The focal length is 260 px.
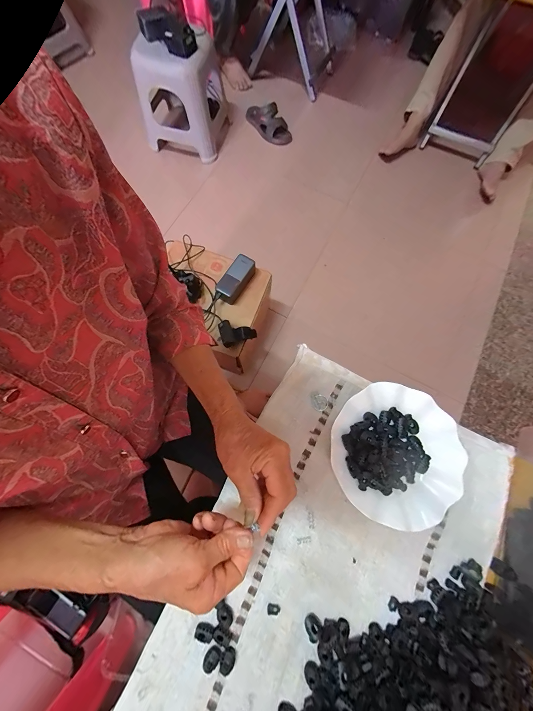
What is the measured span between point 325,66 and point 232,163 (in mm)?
660

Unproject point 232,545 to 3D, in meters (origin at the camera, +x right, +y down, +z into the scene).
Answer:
(-0.034, 0.189, 0.258)

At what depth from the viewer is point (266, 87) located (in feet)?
4.143

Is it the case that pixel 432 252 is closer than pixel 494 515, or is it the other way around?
pixel 494 515

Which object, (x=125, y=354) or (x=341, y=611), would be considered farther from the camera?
(x=341, y=611)

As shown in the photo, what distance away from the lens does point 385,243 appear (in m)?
1.412

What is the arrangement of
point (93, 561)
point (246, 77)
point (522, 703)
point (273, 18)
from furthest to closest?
point (246, 77), point (273, 18), point (522, 703), point (93, 561)

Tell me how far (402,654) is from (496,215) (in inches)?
60.65

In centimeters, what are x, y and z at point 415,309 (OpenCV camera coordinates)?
(82.8, -25.9, 143.7)

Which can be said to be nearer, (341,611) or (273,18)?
(341,611)

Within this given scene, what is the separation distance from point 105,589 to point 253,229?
75.27 inches

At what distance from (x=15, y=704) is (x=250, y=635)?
0.746 meters

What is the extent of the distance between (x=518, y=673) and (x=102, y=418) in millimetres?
575

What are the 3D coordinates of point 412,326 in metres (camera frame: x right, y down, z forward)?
(0.771, -0.154, 1.362)

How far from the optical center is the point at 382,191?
1.295 metres

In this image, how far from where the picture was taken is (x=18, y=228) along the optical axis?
16.9cm

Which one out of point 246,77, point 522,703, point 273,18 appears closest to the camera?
point 522,703

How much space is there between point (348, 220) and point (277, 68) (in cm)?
76.9

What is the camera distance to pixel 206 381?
33.3cm

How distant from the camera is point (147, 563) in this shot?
0.746ft

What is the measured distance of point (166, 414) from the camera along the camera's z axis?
1.403ft

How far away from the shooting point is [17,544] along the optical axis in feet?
0.811

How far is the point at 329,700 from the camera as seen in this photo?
291mm
